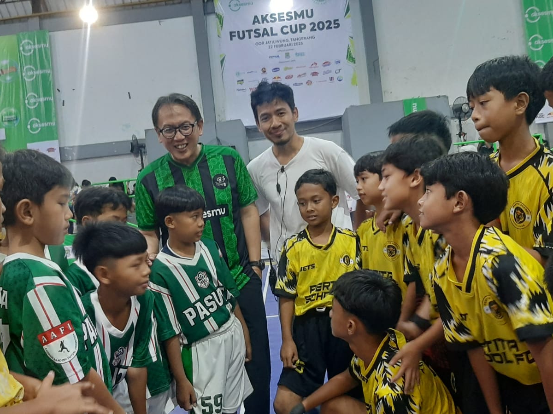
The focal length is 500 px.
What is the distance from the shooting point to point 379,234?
221 cm

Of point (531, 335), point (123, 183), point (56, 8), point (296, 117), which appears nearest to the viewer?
point (531, 335)

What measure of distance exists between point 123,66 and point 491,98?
9325mm

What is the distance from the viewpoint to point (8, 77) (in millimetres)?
9519

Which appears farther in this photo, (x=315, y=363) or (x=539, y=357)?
(x=315, y=363)

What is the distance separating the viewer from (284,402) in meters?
2.30

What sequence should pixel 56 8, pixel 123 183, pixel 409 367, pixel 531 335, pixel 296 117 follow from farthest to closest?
1. pixel 56 8
2. pixel 123 183
3. pixel 296 117
4. pixel 409 367
5. pixel 531 335

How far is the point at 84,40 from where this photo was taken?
987 cm

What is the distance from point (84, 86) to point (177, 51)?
2.00m

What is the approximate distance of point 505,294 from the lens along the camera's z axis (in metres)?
1.40

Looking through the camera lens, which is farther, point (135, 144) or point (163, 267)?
point (135, 144)

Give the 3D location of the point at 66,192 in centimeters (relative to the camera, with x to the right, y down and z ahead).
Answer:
(-66, -5, 153)

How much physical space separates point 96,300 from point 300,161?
130 cm

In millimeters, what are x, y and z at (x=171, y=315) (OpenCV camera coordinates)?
(-474, 492, 2236)

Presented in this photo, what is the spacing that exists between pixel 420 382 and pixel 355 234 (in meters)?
0.82

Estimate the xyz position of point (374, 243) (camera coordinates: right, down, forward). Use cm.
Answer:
(44, 16, 225)

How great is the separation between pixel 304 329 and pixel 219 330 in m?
0.39

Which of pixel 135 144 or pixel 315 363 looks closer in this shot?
pixel 315 363

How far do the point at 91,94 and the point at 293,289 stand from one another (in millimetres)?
8875

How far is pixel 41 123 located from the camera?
960 cm

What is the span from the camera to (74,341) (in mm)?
1336

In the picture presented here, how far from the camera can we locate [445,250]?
5.48 feet

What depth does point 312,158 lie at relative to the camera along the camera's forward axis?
8.92 feet
